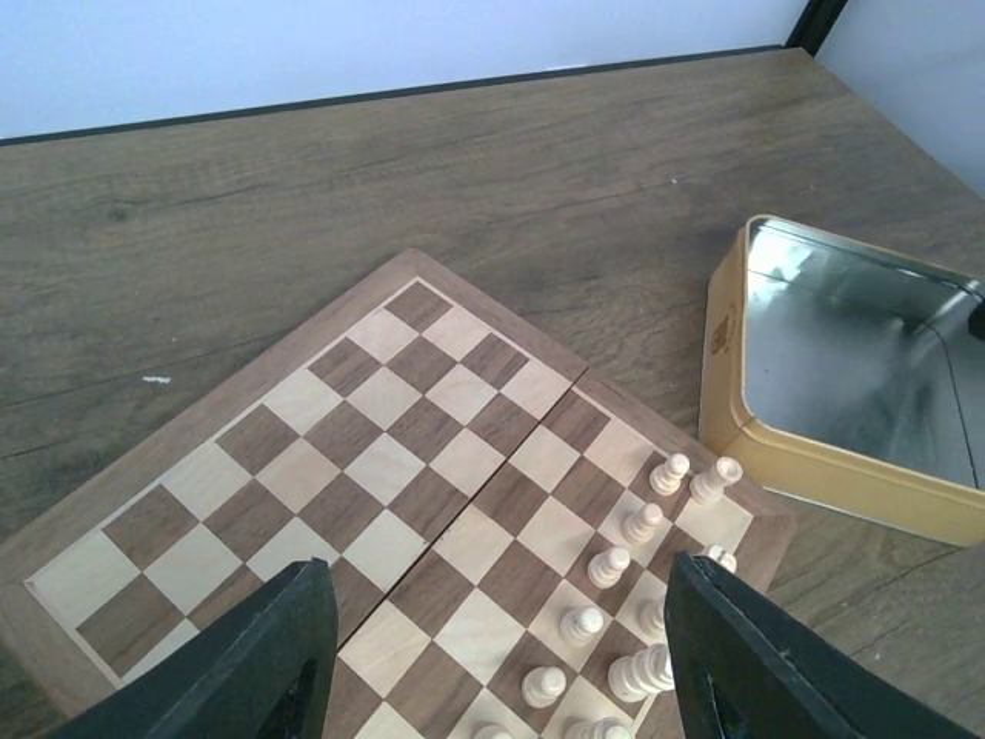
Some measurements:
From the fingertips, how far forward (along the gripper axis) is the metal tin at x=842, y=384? 30.5 centimetres
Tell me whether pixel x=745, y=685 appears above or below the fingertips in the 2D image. below
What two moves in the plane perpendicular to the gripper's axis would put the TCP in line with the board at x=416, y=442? left 4.4 centimetres; down 9.5 centimetres
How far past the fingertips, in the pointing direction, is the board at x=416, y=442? 20.3 centimetres
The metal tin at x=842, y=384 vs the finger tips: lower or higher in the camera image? higher
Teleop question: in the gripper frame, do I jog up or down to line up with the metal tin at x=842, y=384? down
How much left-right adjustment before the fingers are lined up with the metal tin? right 23.9 centimetres
